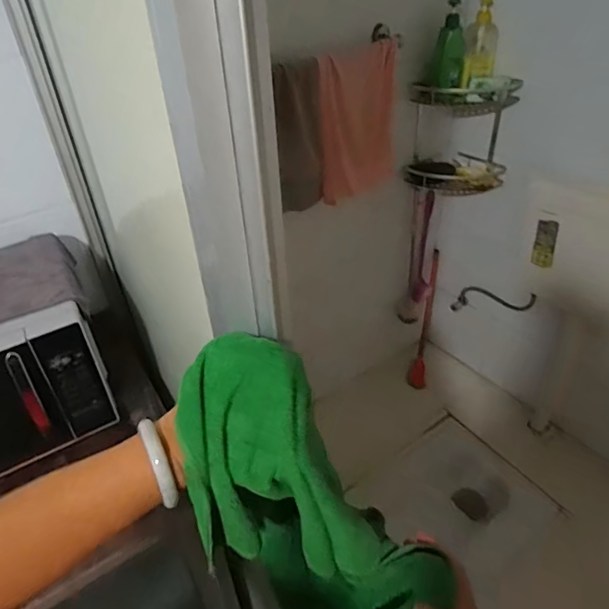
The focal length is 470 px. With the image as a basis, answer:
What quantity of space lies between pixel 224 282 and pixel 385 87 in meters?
0.972

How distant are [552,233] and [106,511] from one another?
130.1cm

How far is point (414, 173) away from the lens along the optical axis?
4.883 feet

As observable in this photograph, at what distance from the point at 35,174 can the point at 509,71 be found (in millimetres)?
1289

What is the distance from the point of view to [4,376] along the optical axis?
0.668 m

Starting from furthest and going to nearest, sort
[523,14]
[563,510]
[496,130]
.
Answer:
[563,510] → [496,130] → [523,14]

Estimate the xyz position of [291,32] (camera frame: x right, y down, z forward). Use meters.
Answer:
(-0.034, -0.763, 1.237)

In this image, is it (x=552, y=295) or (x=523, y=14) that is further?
(x=552, y=295)

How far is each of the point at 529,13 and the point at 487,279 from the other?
828 mm

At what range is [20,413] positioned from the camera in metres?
0.703

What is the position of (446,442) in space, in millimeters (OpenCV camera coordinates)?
(498, 481, 1799)

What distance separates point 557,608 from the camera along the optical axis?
1.545m

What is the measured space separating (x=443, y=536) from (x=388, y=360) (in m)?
0.603

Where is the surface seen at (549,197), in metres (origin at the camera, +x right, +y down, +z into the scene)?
(0.709, -0.320, 1.414)

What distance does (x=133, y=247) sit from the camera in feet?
3.395

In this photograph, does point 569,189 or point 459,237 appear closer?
point 569,189

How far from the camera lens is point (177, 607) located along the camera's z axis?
105.0 cm

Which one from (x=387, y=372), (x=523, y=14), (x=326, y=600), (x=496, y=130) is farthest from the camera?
(x=387, y=372)

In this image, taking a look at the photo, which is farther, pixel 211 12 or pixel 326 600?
pixel 326 600

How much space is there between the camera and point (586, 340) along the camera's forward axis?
151.1cm

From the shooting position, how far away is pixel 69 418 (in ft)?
2.475

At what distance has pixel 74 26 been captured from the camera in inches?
29.27

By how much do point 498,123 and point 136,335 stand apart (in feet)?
3.970
